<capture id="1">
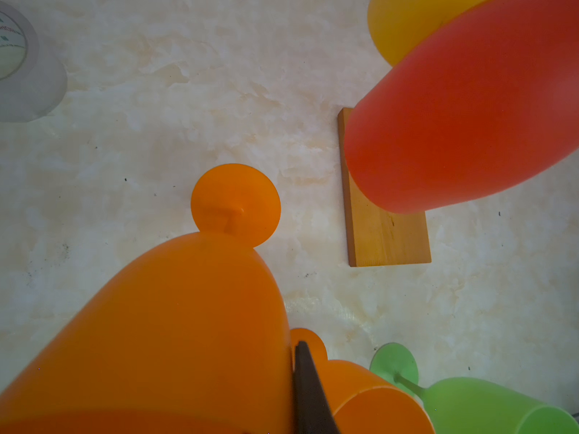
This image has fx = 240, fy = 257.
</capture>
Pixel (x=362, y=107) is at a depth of 5.6 inches.
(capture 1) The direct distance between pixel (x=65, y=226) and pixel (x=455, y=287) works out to 20.2 inches.
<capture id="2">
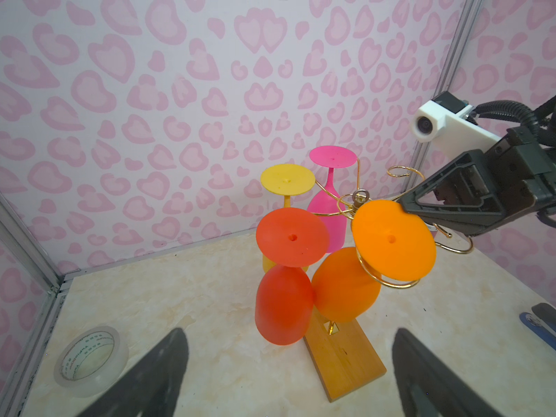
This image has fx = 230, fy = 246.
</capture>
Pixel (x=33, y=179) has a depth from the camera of 20.6 inches.
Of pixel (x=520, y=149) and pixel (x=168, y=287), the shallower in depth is pixel (x=520, y=149).
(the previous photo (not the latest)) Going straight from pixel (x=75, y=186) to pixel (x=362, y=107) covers 12.0 inches.
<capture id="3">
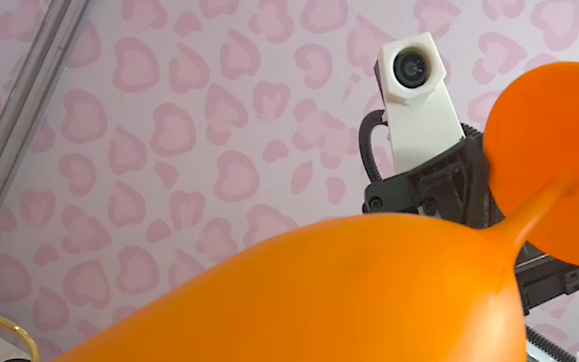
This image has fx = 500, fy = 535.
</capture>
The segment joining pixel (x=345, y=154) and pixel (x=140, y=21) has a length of 13.2 inches.
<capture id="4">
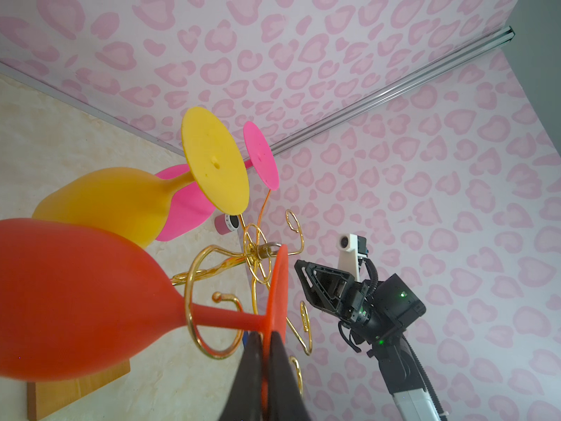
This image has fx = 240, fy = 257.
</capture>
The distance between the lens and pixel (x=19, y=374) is 3.2 inches.
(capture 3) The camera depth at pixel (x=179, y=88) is 31.6 inches.
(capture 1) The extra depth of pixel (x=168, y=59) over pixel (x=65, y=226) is 2.3 inches.
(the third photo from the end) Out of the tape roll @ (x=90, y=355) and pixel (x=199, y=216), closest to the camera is the tape roll @ (x=90, y=355).
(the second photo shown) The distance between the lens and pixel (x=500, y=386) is 16.6 inches.
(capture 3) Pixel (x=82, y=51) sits 32.5 inches from the camera.
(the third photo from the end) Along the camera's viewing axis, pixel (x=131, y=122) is 20.9 inches out.
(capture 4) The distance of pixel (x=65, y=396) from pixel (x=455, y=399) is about 34.8 inches.
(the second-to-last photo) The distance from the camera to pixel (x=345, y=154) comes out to 29.8 inches.
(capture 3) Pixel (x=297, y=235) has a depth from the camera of 4.0 inches.
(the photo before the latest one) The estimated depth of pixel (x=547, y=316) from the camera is 27.1 inches.
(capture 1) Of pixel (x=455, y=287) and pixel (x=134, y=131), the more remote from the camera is pixel (x=455, y=287).
